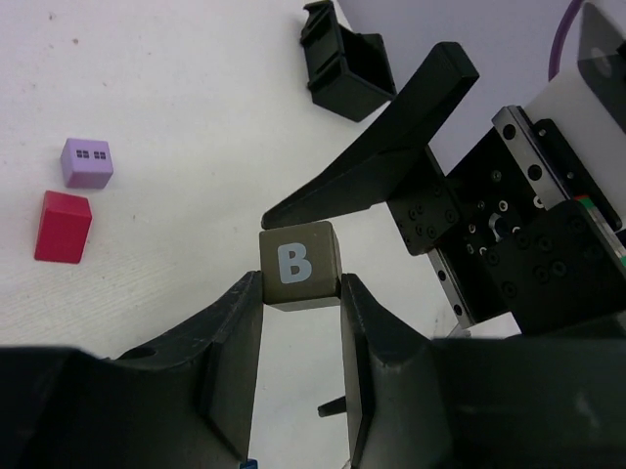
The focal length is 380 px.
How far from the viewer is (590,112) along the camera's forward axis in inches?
5.35

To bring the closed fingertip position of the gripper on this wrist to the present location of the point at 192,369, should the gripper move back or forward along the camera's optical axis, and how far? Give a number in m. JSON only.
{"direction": "back", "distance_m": 0.078}

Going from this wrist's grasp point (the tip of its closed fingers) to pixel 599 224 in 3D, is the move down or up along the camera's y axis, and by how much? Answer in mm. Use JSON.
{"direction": "up", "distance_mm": 29}

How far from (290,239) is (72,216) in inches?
8.33

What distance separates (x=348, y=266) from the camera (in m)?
0.495

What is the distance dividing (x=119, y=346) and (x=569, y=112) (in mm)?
317

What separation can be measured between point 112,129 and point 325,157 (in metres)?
0.280

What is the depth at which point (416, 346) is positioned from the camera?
0.077 m

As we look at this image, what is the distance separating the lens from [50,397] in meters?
0.039

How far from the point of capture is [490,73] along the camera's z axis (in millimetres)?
659

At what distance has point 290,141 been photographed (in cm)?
50.8

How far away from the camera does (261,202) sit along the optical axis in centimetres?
43.8

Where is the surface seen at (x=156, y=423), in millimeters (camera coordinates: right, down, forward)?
(-25, 29, 58)

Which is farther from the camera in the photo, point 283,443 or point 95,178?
point 283,443

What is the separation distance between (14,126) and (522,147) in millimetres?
358

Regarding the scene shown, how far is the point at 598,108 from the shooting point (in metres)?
0.133

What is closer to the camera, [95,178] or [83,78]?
[95,178]

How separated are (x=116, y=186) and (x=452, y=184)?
28.6cm

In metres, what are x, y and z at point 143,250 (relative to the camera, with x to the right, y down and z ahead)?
(-0.153, 0.011, 0.329)

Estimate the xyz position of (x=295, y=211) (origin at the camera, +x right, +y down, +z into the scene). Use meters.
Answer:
(-0.012, -0.014, 0.200)

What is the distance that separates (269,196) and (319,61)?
0.836 feet

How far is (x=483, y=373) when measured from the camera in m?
0.032

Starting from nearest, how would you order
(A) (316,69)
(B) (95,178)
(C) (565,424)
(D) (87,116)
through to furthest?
(C) (565,424), (B) (95,178), (D) (87,116), (A) (316,69)

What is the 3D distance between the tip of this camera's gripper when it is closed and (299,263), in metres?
0.015

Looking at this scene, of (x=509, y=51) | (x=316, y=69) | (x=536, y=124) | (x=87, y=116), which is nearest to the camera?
(x=536, y=124)

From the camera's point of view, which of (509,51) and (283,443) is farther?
(509,51)

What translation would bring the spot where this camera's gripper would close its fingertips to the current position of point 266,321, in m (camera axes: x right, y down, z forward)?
(-0.045, 0.061, 0.236)
